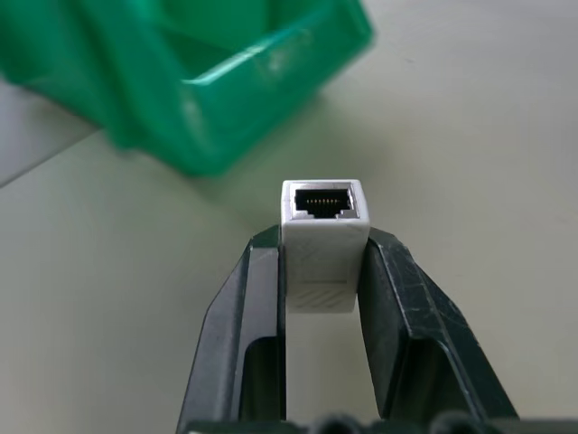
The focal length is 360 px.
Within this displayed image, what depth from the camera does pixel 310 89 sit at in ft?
0.521

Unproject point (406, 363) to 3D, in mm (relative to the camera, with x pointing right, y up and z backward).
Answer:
(21, -26, -63)

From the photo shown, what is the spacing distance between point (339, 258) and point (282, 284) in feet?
0.068

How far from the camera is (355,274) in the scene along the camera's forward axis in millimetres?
89

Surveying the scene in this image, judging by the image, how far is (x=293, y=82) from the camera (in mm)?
150

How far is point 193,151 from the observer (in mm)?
133

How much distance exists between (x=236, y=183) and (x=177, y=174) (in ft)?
0.088

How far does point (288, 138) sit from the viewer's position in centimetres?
17.3

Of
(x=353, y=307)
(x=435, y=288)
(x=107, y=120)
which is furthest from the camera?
(x=107, y=120)

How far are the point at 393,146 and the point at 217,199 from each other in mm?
87

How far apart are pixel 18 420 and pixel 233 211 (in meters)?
0.091

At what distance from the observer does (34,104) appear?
18.8 centimetres

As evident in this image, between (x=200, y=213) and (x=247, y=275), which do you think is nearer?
(x=247, y=275)

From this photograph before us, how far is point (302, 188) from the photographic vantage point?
0.288 feet

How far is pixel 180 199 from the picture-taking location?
0.146 meters

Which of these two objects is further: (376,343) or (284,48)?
(284,48)

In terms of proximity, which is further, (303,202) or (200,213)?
(200,213)

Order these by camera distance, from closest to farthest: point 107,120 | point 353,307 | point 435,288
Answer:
point 435,288
point 353,307
point 107,120

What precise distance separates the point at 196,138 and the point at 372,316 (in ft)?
0.289

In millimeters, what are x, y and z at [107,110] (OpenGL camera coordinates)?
(-68, 40, -131)

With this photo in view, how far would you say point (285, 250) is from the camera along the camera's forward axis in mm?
85

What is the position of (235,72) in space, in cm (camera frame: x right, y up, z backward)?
(-1.9, 5.2, -12.7)

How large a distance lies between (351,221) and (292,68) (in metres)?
0.092
